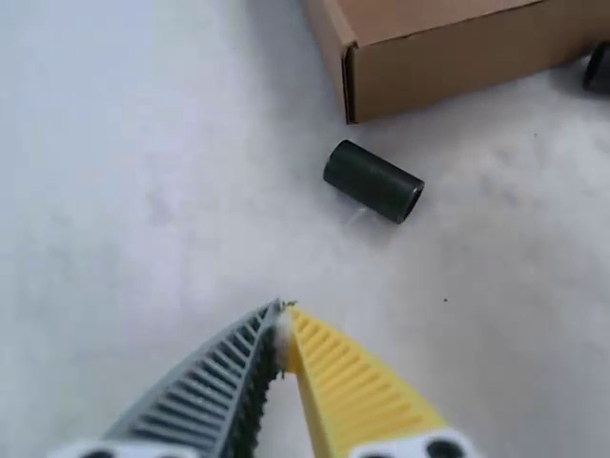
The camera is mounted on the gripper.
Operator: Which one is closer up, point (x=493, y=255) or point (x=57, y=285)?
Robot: Point (x=493, y=255)
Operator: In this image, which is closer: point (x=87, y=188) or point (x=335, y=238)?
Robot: Point (x=335, y=238)
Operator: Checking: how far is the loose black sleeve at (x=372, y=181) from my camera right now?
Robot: 164 millimetres
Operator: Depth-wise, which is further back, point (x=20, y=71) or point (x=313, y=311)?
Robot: Point (x=20, y=71)
